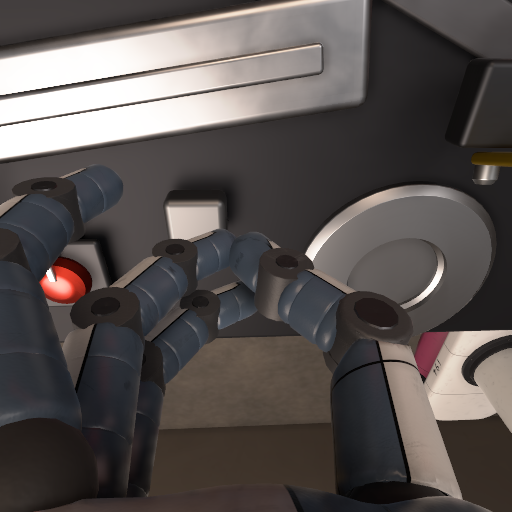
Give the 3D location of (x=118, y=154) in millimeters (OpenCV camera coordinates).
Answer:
(-131, -97, 305)

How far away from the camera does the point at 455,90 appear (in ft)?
0.94

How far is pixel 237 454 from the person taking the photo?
1.82 m

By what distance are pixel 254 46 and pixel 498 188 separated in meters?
0.29

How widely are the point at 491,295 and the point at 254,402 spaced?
163.5cm

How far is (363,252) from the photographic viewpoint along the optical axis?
0.36 m

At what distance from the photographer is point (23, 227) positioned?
0.253 feet

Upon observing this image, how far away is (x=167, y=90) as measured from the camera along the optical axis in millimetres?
253

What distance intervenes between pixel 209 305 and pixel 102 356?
0.06 meters

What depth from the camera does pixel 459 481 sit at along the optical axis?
1721mm

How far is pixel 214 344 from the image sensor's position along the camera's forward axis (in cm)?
154.8

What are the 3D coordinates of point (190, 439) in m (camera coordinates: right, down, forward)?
(-0.386, 1.081, 1.890)

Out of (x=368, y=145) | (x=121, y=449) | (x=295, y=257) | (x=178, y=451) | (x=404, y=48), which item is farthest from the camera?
(x=178, y=451)

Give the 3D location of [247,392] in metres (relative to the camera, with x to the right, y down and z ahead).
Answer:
(-0.047, 0.754, 1.772)

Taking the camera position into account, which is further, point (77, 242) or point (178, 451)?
point (178, 451)

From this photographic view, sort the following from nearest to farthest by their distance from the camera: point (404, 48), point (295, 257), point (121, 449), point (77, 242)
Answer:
point (121, 449) < point (295, 257) < point (404, 48) < point (77, 242)

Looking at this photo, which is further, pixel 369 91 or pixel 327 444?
pixel 327 444

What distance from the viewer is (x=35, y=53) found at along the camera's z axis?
0.24m

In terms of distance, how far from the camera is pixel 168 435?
190.8 cm

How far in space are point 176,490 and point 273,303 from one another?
6.621 feet

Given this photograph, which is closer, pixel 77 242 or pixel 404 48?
pixel 404 48

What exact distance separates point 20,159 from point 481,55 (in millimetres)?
407

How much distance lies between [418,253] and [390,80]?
199 millimetres
